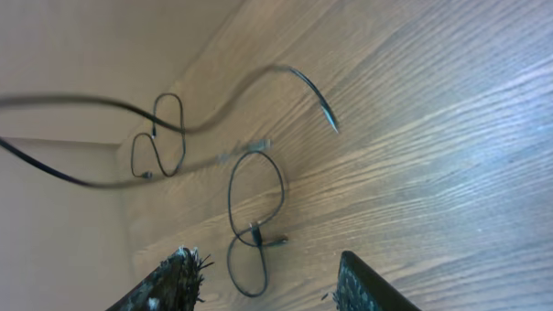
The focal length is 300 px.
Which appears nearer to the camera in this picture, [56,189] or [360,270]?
[360,270]

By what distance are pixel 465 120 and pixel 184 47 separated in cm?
58.5

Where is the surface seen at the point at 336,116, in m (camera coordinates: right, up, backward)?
(0.090, 0.059, -0.450)

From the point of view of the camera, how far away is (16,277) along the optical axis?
76.9 cm

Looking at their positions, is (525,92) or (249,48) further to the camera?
(249,48)

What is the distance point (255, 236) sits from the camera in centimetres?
57.0

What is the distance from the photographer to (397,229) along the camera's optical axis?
1.277 ft

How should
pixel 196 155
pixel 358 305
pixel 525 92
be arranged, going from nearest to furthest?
pixel 358 305 → pixel 525 92 → pixel 196 155

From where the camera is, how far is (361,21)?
1.384 feet

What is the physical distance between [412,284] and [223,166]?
1.350ft

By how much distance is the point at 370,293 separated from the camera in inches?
2.63

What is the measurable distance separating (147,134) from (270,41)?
53.8 centimetres

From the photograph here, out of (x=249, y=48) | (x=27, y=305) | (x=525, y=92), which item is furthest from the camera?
(x=27, y=305)

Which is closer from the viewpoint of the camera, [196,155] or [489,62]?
[489,62]

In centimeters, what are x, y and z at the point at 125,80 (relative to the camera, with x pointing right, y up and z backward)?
(-37.6, 18.9, -73.1)

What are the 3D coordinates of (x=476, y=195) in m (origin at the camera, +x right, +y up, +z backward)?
(0.222, -0.044, -0.331)

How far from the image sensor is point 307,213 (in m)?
0.489

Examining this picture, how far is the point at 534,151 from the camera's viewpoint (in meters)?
0.298

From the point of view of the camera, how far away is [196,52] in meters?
0.704

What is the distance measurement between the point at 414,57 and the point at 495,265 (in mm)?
256

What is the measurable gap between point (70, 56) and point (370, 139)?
62.6 centimetres

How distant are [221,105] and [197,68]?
137 millimetres

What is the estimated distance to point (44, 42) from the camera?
56.3cm
